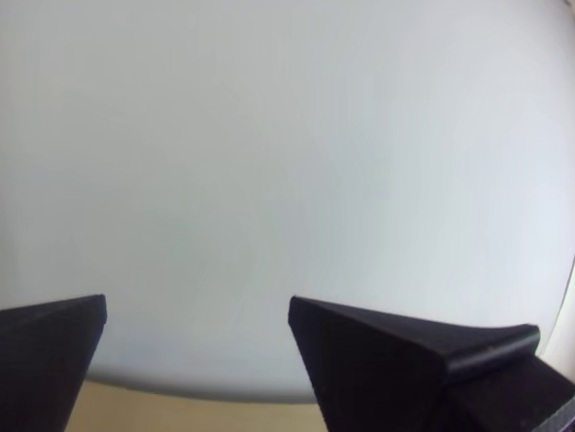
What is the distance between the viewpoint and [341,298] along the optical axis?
2.150ft

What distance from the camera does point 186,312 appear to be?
0.596 m

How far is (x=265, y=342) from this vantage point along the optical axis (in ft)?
2.102

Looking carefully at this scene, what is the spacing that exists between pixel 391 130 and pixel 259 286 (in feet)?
1.273

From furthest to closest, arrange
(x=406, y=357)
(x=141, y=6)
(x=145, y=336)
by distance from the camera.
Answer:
(x=145, y=336) → (x=141, y=6) → (x=406, y=357)

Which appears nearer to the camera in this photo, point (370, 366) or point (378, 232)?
point (370, 366)

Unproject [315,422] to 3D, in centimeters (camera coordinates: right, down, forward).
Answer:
(7.1, 35.9, 51.5)

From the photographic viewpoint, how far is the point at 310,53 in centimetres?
55.8

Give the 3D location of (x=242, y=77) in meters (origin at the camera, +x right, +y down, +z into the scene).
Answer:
(-0.068, -0.239, 0.542)

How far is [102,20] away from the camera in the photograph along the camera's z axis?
470mm

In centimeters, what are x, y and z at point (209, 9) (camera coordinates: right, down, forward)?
(-11.7, -37.1, 50.8)

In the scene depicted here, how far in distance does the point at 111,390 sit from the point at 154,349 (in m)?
0.136

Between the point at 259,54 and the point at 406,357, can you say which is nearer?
the point at 406,357

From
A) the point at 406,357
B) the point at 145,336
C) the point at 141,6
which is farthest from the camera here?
the point at 145,336

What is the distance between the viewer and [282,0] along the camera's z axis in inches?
20.91

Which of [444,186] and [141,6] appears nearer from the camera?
[141,6]

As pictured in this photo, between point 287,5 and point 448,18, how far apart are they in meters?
0.387

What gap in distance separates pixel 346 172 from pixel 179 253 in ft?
1.105

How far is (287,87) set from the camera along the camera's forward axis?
561 millimetres

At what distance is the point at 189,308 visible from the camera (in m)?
0.596

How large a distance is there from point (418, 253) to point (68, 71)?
77.7cm

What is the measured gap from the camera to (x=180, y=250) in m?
0.572

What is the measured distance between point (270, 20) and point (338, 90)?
17.5 centimetres
